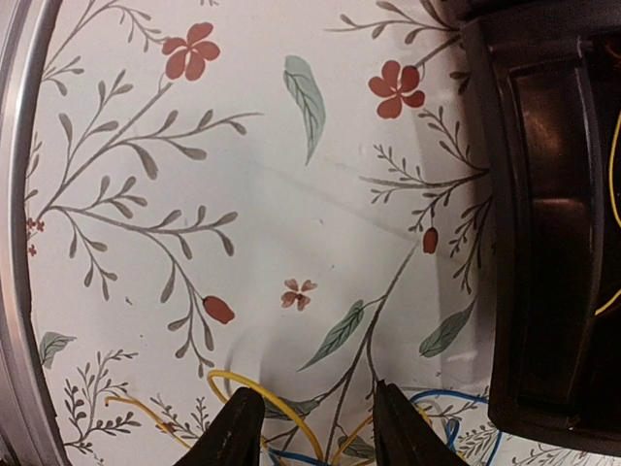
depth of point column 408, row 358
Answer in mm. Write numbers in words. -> One hundred eight millimetres.
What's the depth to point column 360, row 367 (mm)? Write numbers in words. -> One hundred seven millimetres.
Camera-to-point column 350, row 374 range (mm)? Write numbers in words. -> One hundred seven millimetres.
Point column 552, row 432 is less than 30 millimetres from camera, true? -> No.
